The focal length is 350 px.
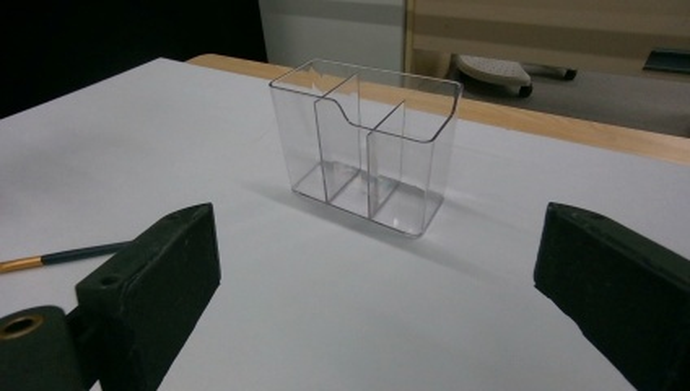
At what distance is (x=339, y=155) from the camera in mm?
258

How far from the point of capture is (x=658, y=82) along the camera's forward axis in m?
1.66

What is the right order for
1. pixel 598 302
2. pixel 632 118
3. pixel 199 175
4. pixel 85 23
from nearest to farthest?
pixel 598 302
pixel 199 175
pixel 85 23
pixel 632 118

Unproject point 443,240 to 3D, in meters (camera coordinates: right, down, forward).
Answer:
(0.075, 0.033, 0.264)

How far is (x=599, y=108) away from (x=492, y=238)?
1.66 metres

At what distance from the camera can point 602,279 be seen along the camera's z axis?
74 millimetres

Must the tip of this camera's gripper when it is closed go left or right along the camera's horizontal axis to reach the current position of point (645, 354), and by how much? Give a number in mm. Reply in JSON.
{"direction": "right", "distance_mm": 48}

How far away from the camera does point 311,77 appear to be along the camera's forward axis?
0.29m

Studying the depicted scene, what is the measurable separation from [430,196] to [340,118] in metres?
0.08

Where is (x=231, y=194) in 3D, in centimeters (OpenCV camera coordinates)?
(-10.2, -0.1, 32.2)

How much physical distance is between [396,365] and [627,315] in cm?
14.8

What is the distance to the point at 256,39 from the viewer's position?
1462 mm

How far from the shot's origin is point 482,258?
0.819ft

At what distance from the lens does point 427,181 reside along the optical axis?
0.758 ft

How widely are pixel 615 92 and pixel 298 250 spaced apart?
6.371 ft

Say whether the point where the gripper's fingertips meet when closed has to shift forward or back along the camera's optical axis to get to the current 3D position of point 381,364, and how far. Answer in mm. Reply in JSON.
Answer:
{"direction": "forward", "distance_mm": 85}

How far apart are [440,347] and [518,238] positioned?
0.360 ft

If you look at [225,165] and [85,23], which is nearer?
[225,165]

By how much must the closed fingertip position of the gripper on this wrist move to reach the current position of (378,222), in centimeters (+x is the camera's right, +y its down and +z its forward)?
(1.8, 1.2, 16.7)

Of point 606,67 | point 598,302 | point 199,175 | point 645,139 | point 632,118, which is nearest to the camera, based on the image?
point 598,302

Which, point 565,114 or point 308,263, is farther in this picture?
point 565,114

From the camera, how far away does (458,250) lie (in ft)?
0.84

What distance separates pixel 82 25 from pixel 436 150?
124.2cm

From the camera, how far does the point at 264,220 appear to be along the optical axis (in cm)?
29.3

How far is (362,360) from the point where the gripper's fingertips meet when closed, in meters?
0.12

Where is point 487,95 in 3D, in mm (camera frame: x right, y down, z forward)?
(686, -481, 1678)

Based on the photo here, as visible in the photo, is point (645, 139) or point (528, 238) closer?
point (528, 238)
